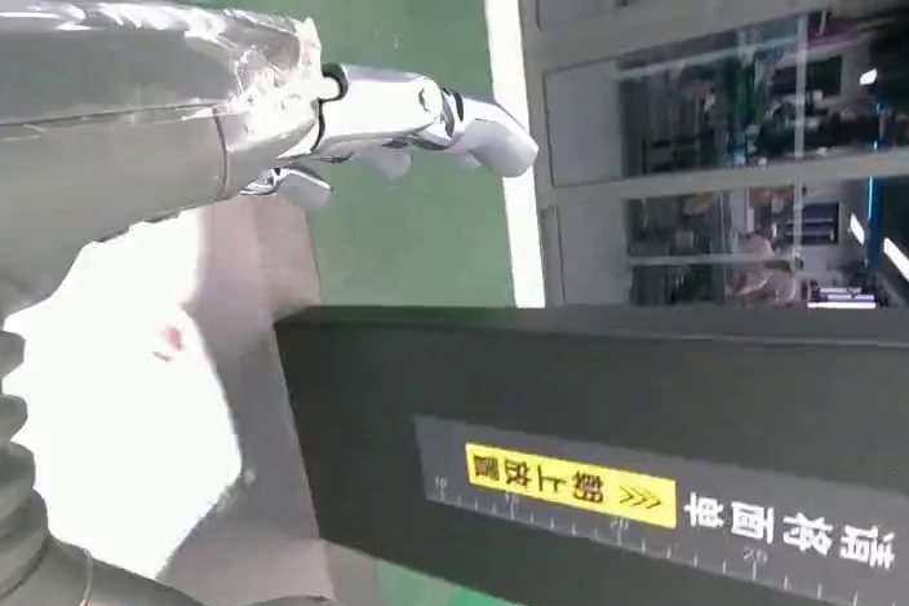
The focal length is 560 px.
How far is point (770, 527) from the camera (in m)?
0.20
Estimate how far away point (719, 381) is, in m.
0.20
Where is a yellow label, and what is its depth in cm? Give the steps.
Pixel: (633, 496)
Endpoints: (468, 463), (675, 505)
Span in the image = √((675 - 468)² + (505 - 463)²) = 211 px
Real span ≈ 9.2 cm
Depth = focal length × real span / span in the image = 560 × 9.2 / 211 = 24.4 cm
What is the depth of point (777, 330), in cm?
18.9
